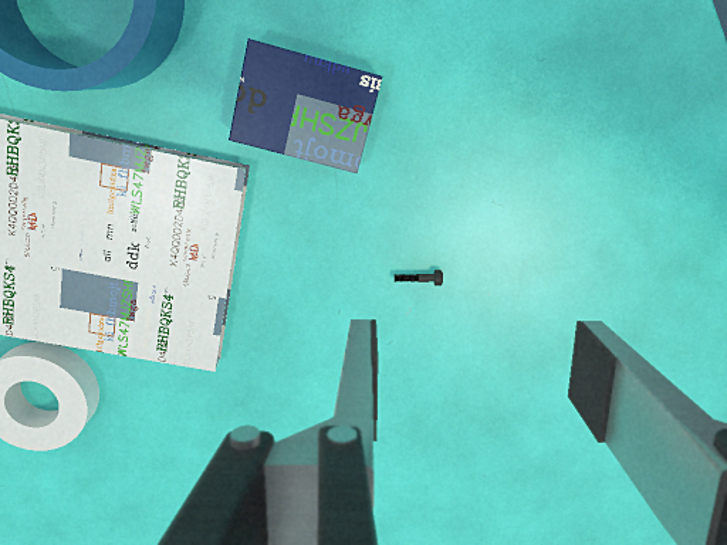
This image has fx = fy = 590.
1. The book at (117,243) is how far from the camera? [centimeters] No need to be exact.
32 centimeters
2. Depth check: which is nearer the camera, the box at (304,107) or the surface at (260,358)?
the box at (304,107)
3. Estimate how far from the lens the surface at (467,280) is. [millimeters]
356 millimeters
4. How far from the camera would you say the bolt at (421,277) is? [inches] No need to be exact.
14 inches
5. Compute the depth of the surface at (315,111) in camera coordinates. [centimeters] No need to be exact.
30 centimeters
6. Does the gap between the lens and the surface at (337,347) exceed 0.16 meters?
yep
